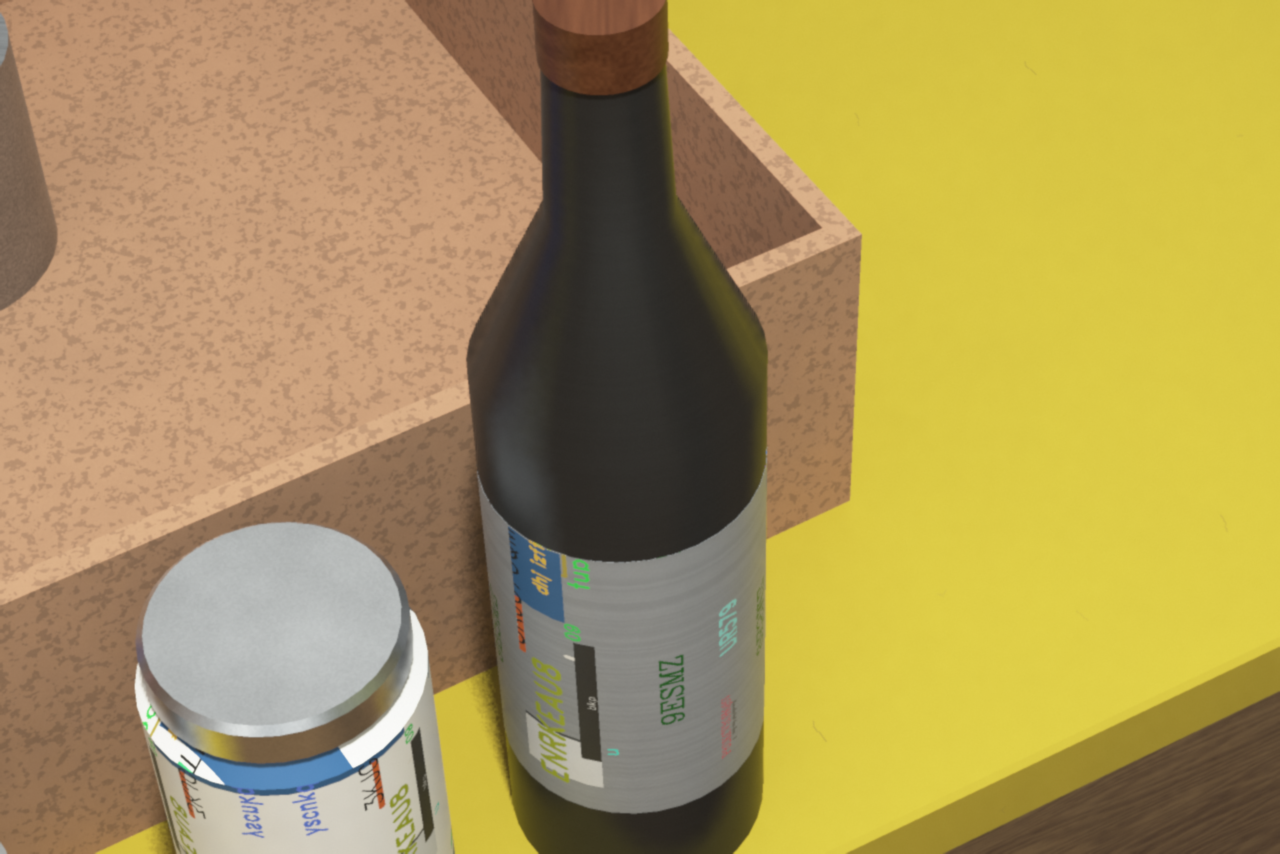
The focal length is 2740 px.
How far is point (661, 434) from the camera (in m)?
0.661
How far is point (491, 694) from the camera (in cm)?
85.0
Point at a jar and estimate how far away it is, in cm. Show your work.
Location: (290, 699)
Opposite edges: (140, 718), (430, 678)
Size in the image = sqrt((430 - 140)^2 + (718 - 678)^2) = 293 px
Actual size: about 7.4 cm
Depth = focal length * actual size / size in the image = 2740 * 7.4 / 293 = 69.2 cm
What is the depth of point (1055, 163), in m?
1.009
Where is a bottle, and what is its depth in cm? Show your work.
Location: (622, 472)
Opposite edges: (473, 427), (766, 427)
Size in the image = 766 - 473 = 293 px
Actual size: about 7.4 cm
Depth = focal length * actual size / size in the image = 2740 * 7.4 / 293 = 69.2 cm
